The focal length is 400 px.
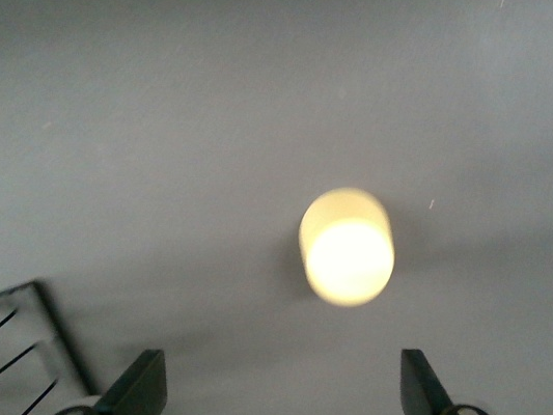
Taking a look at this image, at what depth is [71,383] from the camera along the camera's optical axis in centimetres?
38.9

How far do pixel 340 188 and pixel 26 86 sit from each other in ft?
0.89

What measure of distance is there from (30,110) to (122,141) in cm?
8.0

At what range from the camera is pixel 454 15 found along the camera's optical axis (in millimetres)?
303

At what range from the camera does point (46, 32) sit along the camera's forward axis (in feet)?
1.10

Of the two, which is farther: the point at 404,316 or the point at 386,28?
the point at 404,316

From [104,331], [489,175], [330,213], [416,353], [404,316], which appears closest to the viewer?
[416,353]

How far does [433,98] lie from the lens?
315 millimetres

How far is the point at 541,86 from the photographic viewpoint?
305 millimetres

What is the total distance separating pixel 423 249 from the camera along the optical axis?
1.105 feet

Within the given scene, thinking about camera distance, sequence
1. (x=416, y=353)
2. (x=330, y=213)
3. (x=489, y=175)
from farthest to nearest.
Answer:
(x=489, y=175)
(x=330, y=213)
(x=416, y=353)

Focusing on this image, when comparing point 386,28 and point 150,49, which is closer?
point 386,28

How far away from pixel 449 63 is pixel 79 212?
1.091 feet

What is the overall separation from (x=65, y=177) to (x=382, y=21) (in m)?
0.29

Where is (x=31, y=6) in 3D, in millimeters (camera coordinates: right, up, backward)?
(-192, 158, -333)

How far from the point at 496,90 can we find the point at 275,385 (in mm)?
320

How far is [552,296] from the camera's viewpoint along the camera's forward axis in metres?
0.33

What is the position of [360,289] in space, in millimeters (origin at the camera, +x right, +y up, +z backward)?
(56, -55, -264)

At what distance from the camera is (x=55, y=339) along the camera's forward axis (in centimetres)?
38.3

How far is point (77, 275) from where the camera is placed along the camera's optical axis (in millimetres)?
370

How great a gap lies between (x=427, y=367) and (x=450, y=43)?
268 millimetres

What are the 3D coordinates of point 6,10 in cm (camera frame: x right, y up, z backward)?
(-21.2, 15.5, -33.5)

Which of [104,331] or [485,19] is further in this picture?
[104,331]
